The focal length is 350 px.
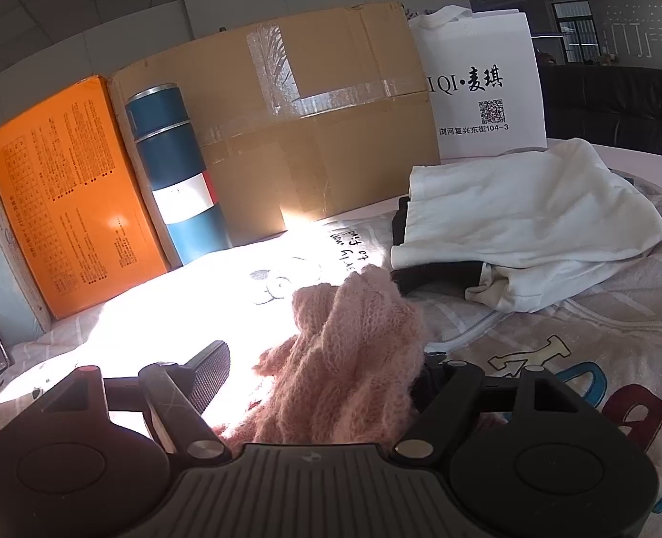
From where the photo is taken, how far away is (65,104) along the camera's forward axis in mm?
312

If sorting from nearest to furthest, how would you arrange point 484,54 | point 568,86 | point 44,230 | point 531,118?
1. point 44,230
2. point 484,54
3. point 531,118
4. point 568,86

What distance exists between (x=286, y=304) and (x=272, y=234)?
22.8 centimetres

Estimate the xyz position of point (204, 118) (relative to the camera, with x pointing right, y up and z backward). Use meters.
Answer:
(-0.151, 0.182, -0.385)

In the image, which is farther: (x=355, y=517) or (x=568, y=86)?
(x=568, y=86)

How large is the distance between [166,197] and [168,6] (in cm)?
411.7

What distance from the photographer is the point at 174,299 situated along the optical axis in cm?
29.7

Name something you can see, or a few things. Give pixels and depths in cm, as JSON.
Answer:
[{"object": "white garment", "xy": [526, 210], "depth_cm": 30.0}]

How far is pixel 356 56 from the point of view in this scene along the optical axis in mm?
404

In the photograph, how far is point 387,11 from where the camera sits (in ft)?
1.279

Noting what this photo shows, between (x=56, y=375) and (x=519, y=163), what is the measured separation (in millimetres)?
506

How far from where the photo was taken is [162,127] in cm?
30.8

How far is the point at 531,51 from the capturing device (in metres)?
0.425

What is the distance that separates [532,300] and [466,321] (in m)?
0.044

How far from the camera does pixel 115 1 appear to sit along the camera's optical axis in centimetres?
223.9

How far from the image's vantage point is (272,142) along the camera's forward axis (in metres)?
0.421

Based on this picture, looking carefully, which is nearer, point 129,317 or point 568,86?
point 129,317

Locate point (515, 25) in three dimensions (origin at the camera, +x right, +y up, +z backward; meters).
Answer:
(0.298, 0.376, -0.405)
